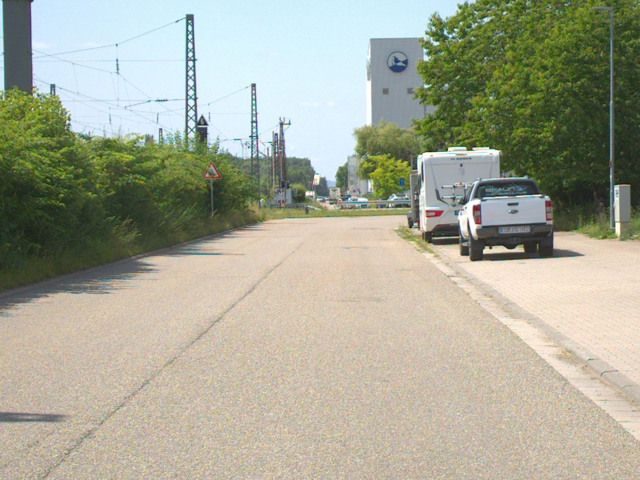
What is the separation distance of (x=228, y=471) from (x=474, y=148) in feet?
138

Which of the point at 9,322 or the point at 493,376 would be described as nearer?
the point at 493,376

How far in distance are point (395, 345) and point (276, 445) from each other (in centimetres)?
667

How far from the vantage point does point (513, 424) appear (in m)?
11.2

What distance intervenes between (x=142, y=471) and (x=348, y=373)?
5.15 m

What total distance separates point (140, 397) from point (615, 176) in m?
45.0

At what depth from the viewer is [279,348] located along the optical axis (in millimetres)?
16507

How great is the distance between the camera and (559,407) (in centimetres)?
1213

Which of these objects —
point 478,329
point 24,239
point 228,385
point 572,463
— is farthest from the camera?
point 24,239

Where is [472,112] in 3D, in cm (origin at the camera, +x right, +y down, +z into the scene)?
(544, -454, 6078)

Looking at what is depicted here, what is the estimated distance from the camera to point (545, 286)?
26504 millimetres

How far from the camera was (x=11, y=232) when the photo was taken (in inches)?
1096

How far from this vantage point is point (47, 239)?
30.8m

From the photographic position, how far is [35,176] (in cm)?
2737

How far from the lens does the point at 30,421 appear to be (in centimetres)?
1130

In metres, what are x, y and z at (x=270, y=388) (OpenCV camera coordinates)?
(-0.38, 1.13, 13.14)

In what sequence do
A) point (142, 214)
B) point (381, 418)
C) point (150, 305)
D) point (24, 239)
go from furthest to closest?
point (142, 214) > point (24, 239) > point (150, 305) > point (381, 418)

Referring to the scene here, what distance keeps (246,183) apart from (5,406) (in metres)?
61.3

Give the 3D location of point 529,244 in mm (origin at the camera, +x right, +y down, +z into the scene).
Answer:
(4680, 96, 37933)

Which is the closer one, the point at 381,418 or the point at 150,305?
the point at 381,418

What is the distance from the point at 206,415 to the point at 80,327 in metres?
7.39

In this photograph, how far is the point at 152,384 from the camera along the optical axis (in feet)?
44.0

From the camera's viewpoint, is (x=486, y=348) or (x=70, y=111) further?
(x=70, y=111)
